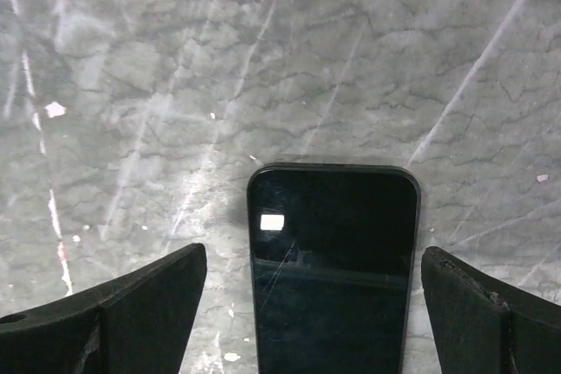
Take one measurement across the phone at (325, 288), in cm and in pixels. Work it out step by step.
True span ≈ 7.2 cm
Endpoints: (253, 288), (409, 288)
Span in pixels = 409 − 253 = 156 px
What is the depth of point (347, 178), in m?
0.152
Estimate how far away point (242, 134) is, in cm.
15.2
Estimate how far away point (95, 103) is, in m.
0.152
